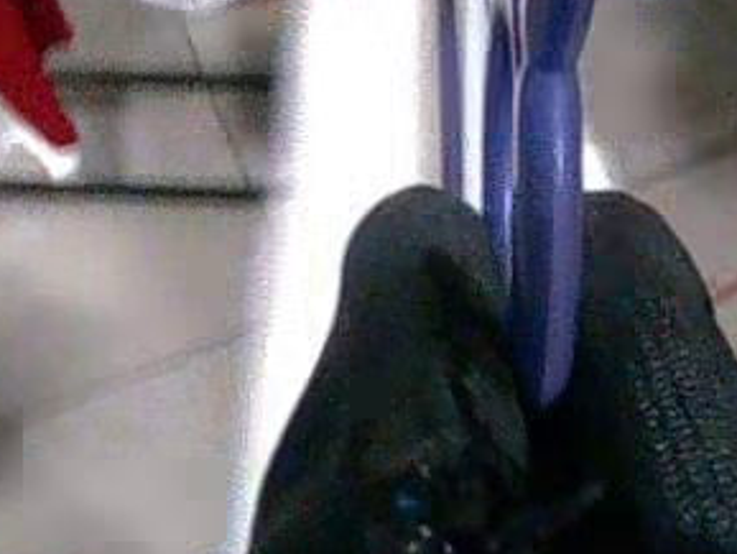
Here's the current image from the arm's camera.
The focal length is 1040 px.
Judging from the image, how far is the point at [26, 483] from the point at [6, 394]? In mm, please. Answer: 82 millimeters
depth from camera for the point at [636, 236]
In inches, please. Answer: 2.9 inches
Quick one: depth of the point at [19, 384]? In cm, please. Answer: 90.5 centimeters
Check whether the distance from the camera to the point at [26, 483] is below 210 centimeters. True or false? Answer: true
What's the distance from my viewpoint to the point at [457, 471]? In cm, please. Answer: 6.1 centimeters
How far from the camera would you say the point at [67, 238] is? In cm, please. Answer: 98.0 centimeters
